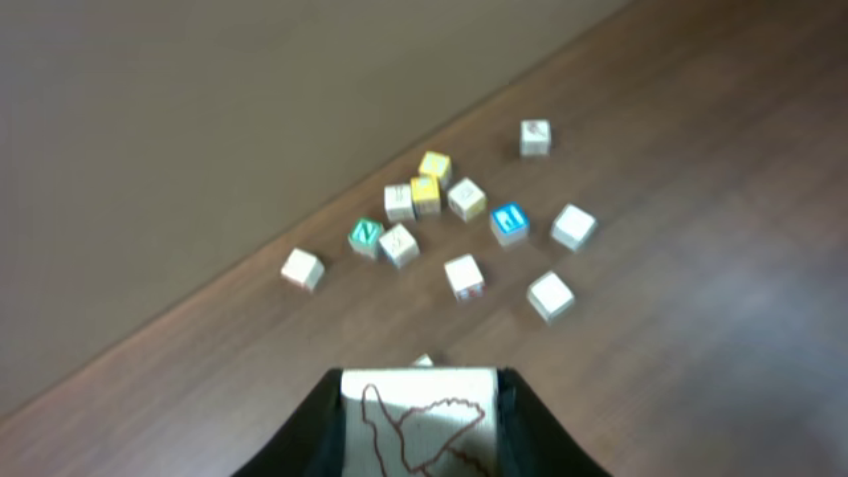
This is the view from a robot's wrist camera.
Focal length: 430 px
Q: From the pale numbered cube at (x=301, y=270), which vertical direction in the image leads to the whitish cube at (x=537, y=126)? Pick up or down.
A. up
B. down
A: A
Q: If the fingers spread to 3.4 inches, is the pale numbered cube at (x=301, y=270) narrow enough for them?
A. No
B. Yes
A: B
Q: Which way along the image's horizontal axis does the whitish cube at (x=537, y=126) need to go to meet the pale numbered cube at (x=301, y=270)? Pick left or right.
A. left
B. right
A: A
